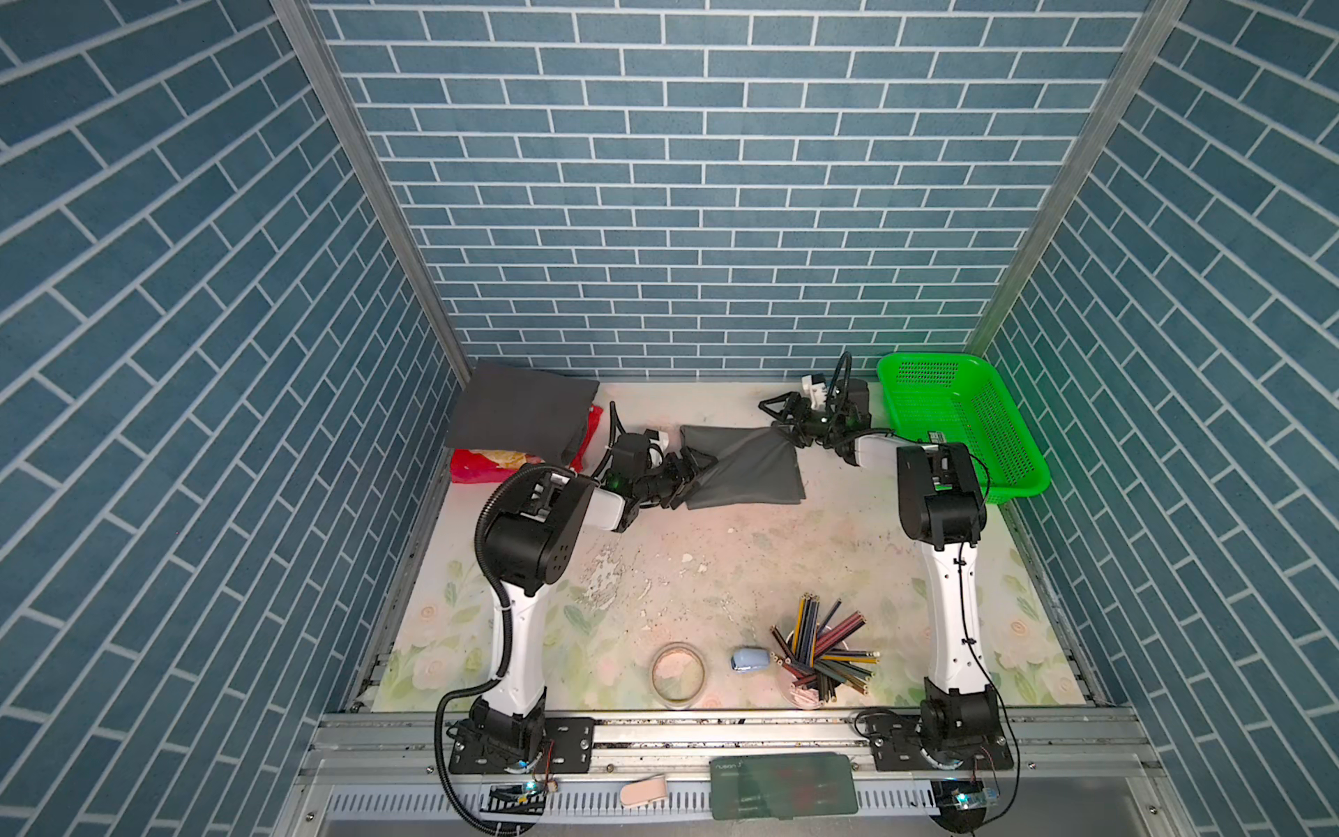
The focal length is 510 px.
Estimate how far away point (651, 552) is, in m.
0.952
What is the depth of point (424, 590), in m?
0.909
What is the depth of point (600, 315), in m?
1.128
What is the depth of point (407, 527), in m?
1.023
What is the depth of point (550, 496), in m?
0.635
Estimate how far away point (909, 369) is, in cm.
117.9
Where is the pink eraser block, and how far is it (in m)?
(651, 788), 0.701 m
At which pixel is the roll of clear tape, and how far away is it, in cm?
(678, 675), 81.7 cm
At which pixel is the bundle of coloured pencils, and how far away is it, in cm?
(814, 651), 76.0 cm
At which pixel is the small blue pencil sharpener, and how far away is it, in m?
(743, 660), 0.793 m
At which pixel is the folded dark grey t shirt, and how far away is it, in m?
(507, 406), 1.006 m
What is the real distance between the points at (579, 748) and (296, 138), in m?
0.965
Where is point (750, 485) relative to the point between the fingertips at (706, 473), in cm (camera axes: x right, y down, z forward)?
8.7, 2.5, 1.5
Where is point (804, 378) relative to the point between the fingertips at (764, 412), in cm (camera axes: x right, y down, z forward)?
8.3, -7.2, -0.9
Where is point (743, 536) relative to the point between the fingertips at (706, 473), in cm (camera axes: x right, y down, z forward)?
6.8, 11.8, -3.4
